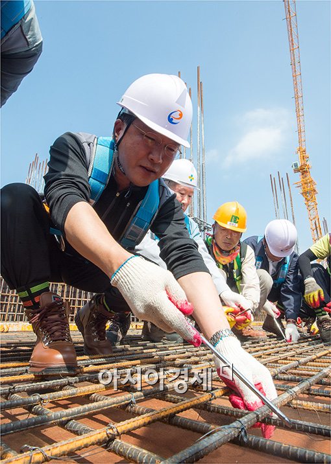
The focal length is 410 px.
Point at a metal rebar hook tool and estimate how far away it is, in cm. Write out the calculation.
Position in the image: (249, 384)
Edge pixels: (200, 334), (291, 426)
Size in the image = √((291 - 200)² + (426 - 334)²) = 129 px
Real size ≈ 20.6 cm
Depth = focal length · real size / size in the image = 410 · 20.6 / 129 = 65.5 cm
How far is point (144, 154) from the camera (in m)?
0.992
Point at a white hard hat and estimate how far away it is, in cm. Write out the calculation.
Position in the image: (161, 105)
Edge pixels: (134, 81), (189, 129)
Size in the image = √((189 - 134)² + (129 - 81)²) = 73 px
Real size ≈ 18.7 cm
Depth = focal length · real size / size in the image = 410 · 18.7 / 73 = 105.0 cm
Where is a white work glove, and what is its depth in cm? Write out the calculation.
Position in the image: (250, 375)
Edge pixels: (223, 337), (272, 432)
Size in the image = √((272 - 223)² + (432 - 337)²) = 107 px
Real size ≈ 19.9 cm
Depth = focal length · real size / size in the image = 410 · 19.9 / 107 = 76.3 cm
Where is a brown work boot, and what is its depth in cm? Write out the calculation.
Position in the image: (52, 337)
Edge pixels: (47, 291), (55, 373)
Size in the image = √((55 - 47)² + (373 - 291)²) = 82 px
Real size ≈ 17.8 cm
Depth = focal length · real size / size in the image = 410 · 17.8 / 82 = 89.0 cm
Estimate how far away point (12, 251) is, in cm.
93.7
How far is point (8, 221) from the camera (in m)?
0.951
